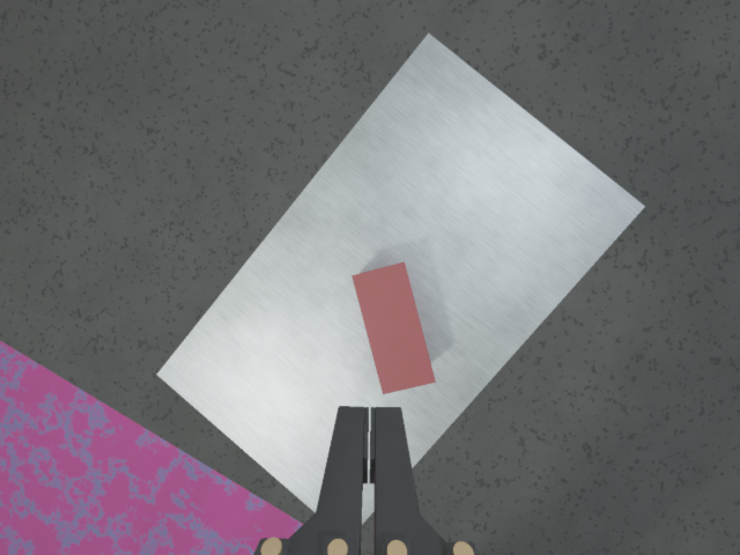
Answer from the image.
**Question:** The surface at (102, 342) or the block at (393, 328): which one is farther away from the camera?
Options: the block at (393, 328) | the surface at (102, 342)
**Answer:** the surface at (102, 342)

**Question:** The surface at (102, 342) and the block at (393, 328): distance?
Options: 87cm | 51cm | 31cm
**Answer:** 31cm

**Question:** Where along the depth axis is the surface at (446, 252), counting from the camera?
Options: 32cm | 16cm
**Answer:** 32cm

